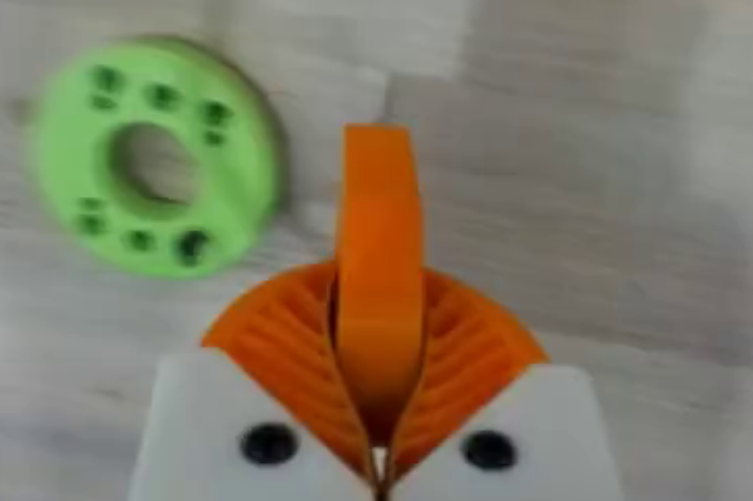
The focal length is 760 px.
### Can you tell whether the green disc at (150,80) is broader than 0.11 meters? Reply YES or NO.
NO.

### What's the depth of the green disc at (150,80) in this frame? I need it in meters.
0.259 meters.

